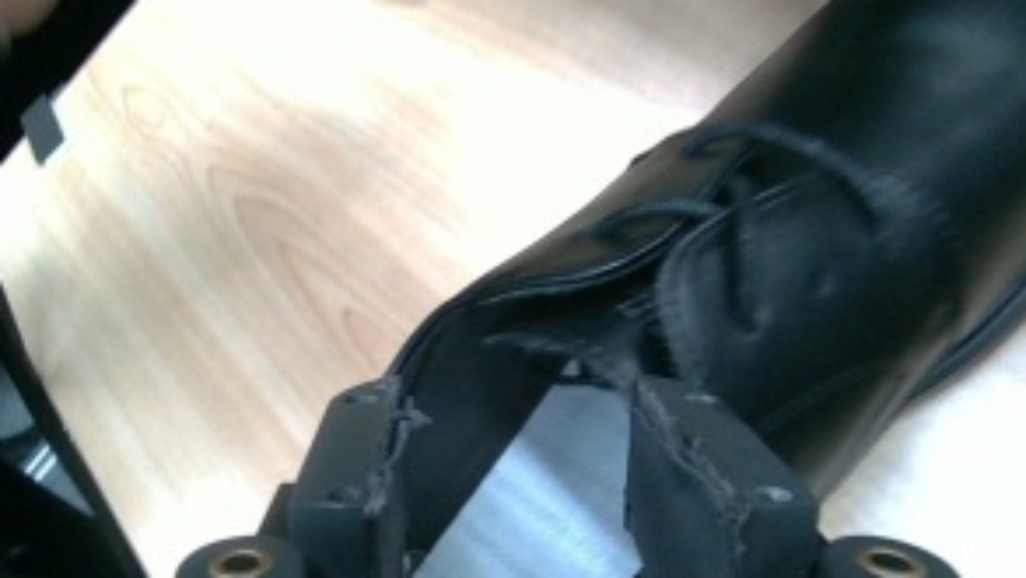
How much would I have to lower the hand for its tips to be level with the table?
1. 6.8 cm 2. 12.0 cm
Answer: 2. 12.0 cm
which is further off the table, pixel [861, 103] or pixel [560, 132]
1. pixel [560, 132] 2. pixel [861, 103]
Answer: 2. pixel [861, 103]
